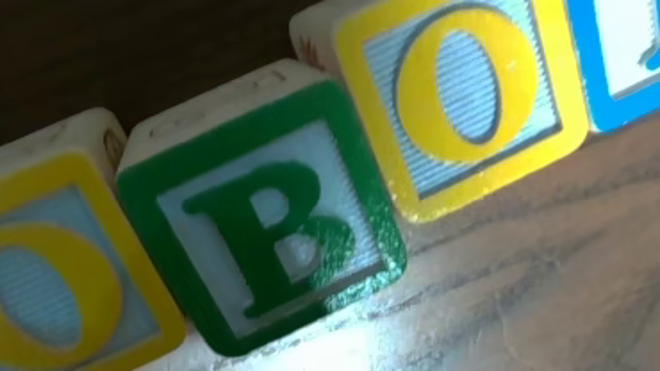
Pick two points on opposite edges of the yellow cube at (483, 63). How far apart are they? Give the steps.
Physical span ≈ 2.9 cm
Endpoints: (362, 117), (568, 26)
Span in the image = sqrt((568 - 362)^2 + (117 - 26)^2) = 225 px
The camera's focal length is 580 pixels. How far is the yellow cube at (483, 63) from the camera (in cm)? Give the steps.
Distance from the camera = focal length * physical span / span in the image = 580 * 2.9 / 225 = 7.5 cm
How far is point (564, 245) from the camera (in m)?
0.124
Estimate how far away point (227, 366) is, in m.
0.114
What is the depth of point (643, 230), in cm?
12.9
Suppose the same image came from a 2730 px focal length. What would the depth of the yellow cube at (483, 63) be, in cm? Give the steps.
Distance from the camera = focal length * physical span / span in the image = 2730 * 2.9 / 225 = 35.2 cm
